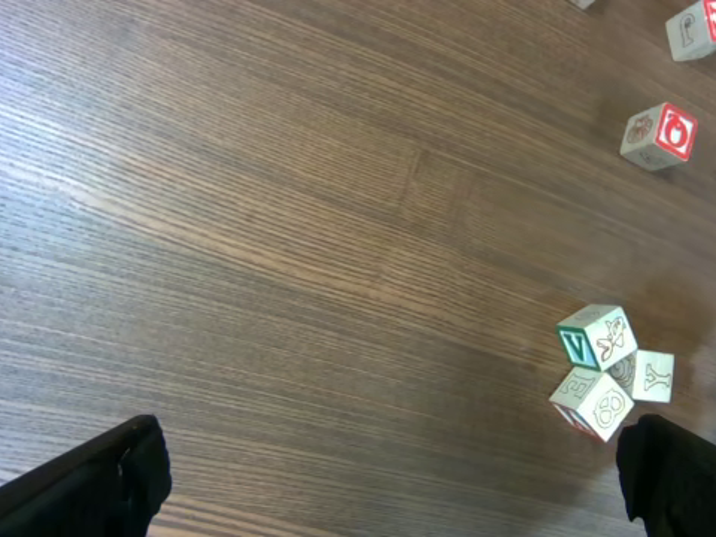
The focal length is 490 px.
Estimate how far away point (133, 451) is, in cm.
8.5
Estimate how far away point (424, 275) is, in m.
0.283
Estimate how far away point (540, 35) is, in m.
0.315
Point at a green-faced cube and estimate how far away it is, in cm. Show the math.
Position in the image: (597, 336)
Edge pixels: (567, 351), (628, 323)
Size in the image = sqrt((628 - 567)**2 + (351 - 323)**2) = 67 px
Physical size ~ 4.0 cm
Distance from the camera = focal length * physical size / size in the image = 490 * 4.0 / 67 = 29.3 cm
